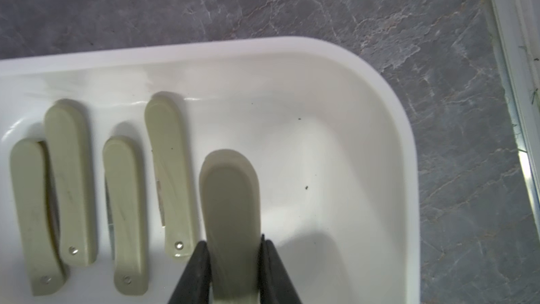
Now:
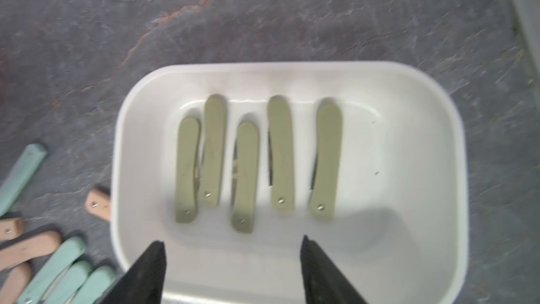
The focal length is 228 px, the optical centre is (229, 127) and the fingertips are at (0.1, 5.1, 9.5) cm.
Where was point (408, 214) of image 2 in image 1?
[345, 238]
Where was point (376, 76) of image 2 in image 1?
[291, 60]
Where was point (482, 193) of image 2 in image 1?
[433, 193]
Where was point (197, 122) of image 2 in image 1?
[40, 148]
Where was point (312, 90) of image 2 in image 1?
[211, 82]
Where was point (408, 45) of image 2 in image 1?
out of view
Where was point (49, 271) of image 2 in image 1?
out of view
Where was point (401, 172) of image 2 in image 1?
[336, 184]
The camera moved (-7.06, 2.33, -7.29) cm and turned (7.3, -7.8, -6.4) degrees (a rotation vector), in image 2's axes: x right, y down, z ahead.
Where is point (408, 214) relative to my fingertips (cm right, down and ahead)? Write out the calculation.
Match in image 1: (345, 238)
Lens distortion: small
Corrected for the turn = (345, 238) rotated by (-7.3, 7.8, 6.4) degrees = (382, 305)
Parallax in y = 305 - 214 = 91 px
Pixels from centre = 305 - 127 = 178 px
Depth = (focal length * move down - pixels from centre * move ahead) / parallax = (228 * 2.33 - 178 * (-7.29)) / 91 = (531.24 - (-1297.62)) / 91 = 1828.86 / 91 = 20.1 cm
Right of the camera ~ 15.8 cm
Down from the camera ~ 7.2 cm
From the fingertips = (right, down, depth) - fingertips = (15.8, 7.2, 20.1) - (0.1, 5.1, 9.5) = (15.7, 2.1, 10.6) cm
Would the fingertips close on that exact spot? no
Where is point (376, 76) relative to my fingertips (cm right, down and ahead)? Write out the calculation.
Match in image 1: (291, 60)
Lens distortion: small
Corrected for the turn = (291, 60) rotated by (-7.3, 7.8, 6.4) degrees = (329, 97)
Parallax in x = 329 - 376 = -47 px
Pixels from centre = 329 - 229 = 100 px
Depth = (focal length * move right - pixels from centre * move ahead) / parallax = (228 * (-7.06) - 100 * (-7.29)) / (-47) = (-1609.68 - (-729)) / (-47) = -880.68 / (-47) = 18.7 cm
Right of the camera ~ 12.0 cm
Down from the camera ~ -3.9 cm
From the fingertips = (right, down, depth) - fingertips = (12.0, -3.9, 18.7) - (0.1, 5.1, 9.5) = (11.9, -9.0, 9.2) cm
Would the fingertips close on that exact spot? no
